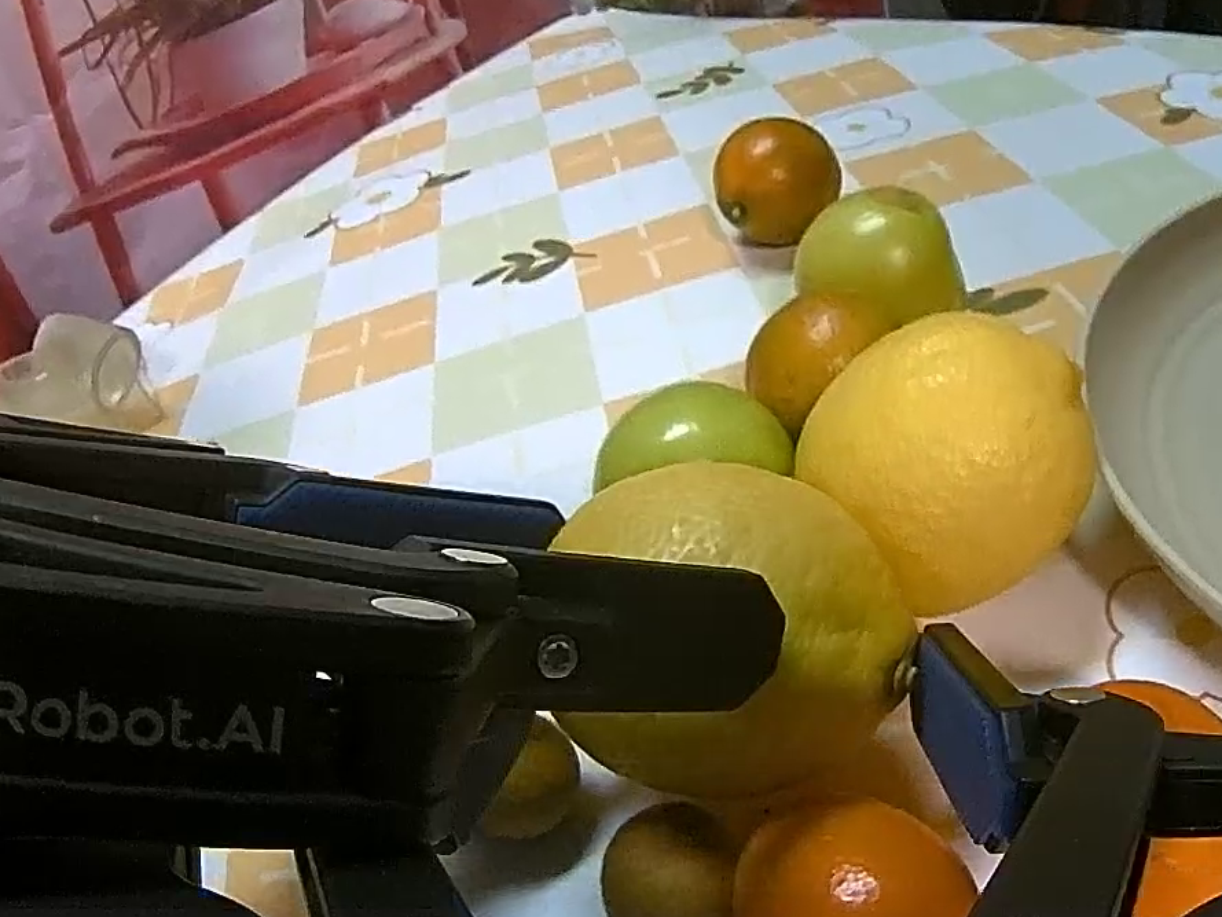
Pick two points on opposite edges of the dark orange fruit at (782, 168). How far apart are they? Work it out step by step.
Real size: about 4.2 cm
Edges: (729, 222), (818, 133)
Size in the image = sqrt((818 - 729)^2 + (222 - 133)^2) = 126 px
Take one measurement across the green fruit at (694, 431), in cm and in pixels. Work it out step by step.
Real size: about 3.8 cm
Edges: (604, 439), (780, 424)
Size in the image = sqrt((780 - 604)^2 + (439 - 424)^2) = 177 px
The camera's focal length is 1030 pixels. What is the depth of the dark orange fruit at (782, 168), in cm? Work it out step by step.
Depth = focal length * real size / size in the image = 1030 * 4.2 / 126 = 34.3 cm
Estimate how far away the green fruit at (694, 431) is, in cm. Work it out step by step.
Depth = focal length * real size / size in the image = 1030 * 3.8 / 177 = 22.1 cm
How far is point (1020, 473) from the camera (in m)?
0.17
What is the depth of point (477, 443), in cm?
29.9
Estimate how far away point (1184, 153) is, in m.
0.34
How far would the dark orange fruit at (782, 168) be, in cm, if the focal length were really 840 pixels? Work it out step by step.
Depth = focal length * real size / size in the image = 840 * 4.2 / 126 = 28.0 cm
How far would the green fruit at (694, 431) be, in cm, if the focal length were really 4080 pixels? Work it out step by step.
Depth = focal length * real size / size in the image = 4080 * 3.8 / 177 = 87.6 cm
